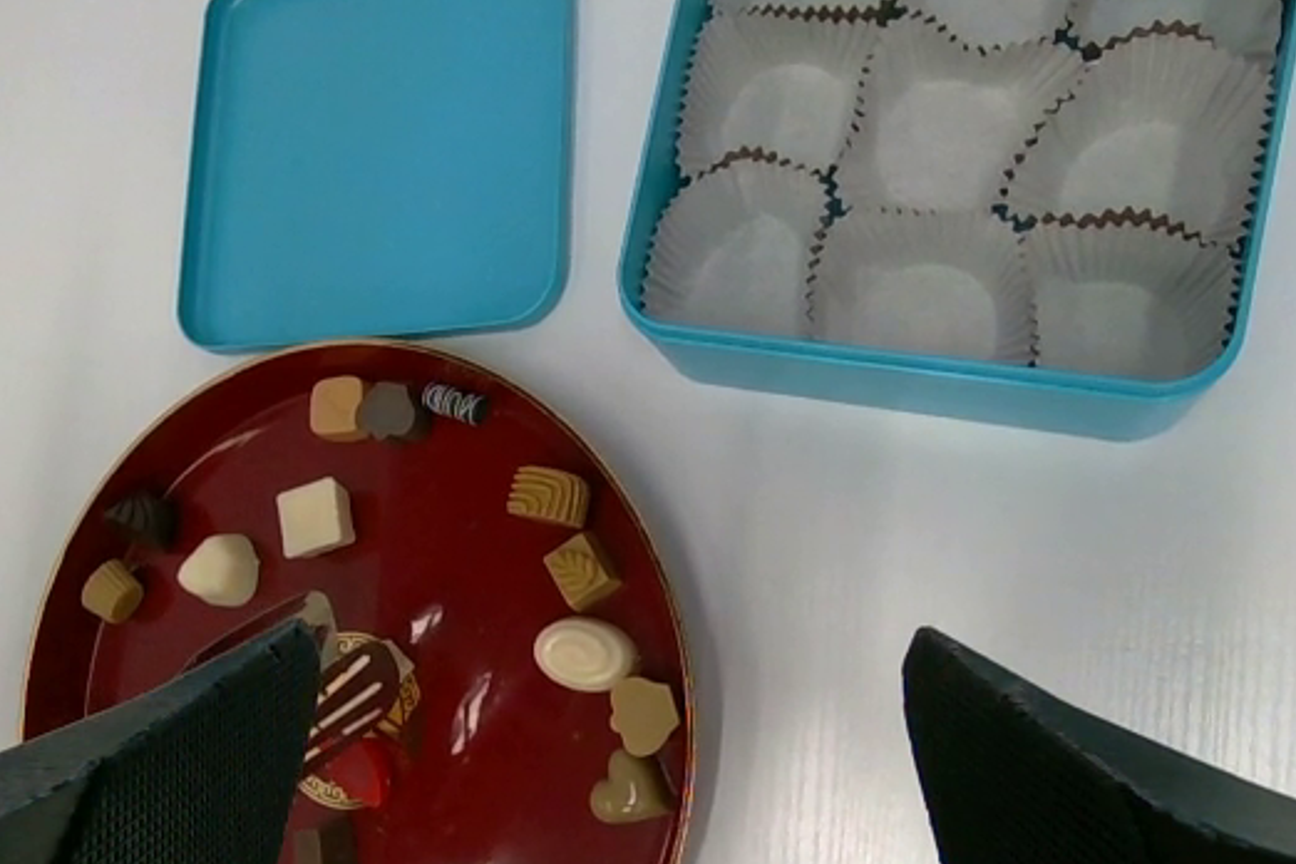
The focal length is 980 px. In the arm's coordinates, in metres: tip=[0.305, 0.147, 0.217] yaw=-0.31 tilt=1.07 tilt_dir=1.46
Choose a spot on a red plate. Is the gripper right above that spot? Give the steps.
Red plate: pixel (485, 818)
Going straight down, the gripper lands at: (814, 677)
Error right in the picture ~ -0.125 m
Error up in the picture ~ -0.054 m
Picture right, in the arm's axes = (cos(yaw), sin(yaw)) = (cos(-0.31), sin(-0.31)) = (0.952, -0.305)
Picture up, in the arm's axes = (-sin(yaw), cos(yaw)) = (0.305, 0.952)
Move = error right * picture right + error up * picture up = -0.125 * (0.952, -0.305) + (-0.054) * (0.305, 0.952) = (-0.135, -0.013) m
Goal = tip + move = (0.305, 0.147) + (-0.135, -0.013) = (0.170, 0.134) m
Distance to move = sqrt((-0.135)**2 + (-0.013)**2) = 0.136 m
Lined up (within 0.02 m)? 0.136 >= 0.02, so no
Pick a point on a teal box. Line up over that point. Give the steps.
Teal box: pixel (1076, 403)
Going straight down, the gripper lands at: (814, 677)
Error right in the picture ~ 0.085 m
Error up in the picture ~ 0.079 m
Picture right, in the arm's axes = (cos(yaw), sin(yaw)) = (cos(-0.31), sin(-0.31)) = (0.952, -0.305)
Picture up, in the arm's axes = (-sin(yaw), cos(yaw)) = (0.305, 0.952)
Move = error right * picture right + error up * picture up = 0.085 * (0.952, -0.305) + 0.079 * (0.305, 0.952) = (0.105, 0.049) m
Goal = tip + move = (0.305, 0.147) + (0.105, 0.049) = (0.410, 0.196) m
Distance to move = sqrt(0.105**2 + 0.049**2) = 0.116 m
Lined up before the move (within 0.02 m)? 0.116 >= 0.02, so no
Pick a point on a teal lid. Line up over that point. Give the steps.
Teal lid: pixel (381, 150)
Going straight down, the gripper lands at: (814, 677)
Error right in the picture ~ -0.181 m
Error up in the picture ~ 0.228 m
Picture right, in the arm's axes = (cos(yaw), sin(yaw)) = (cos(-0.31), sin(-0.31)) = (0.952, -0.305)
Picture up, in the arm's axes = (-sin(yaw), cos(yaw)) = (0.305, 0.952)
Move = error right * picture right + error up * picture up = -0.181 * (0.952, -0.305) + 0.228 * (0.305, 0.952) = (-0.103, 0.272) m
Goal = tip + move = (0.305, 0.147) + (-0.103, 0.272) = (0.202, 0.419) m
Distance to move = sqrt((-0.103)**2 + 0.272**2) = 0.291 m
Lined up before the move (within 0.02 m)? 0.291 >= 0.02, so no
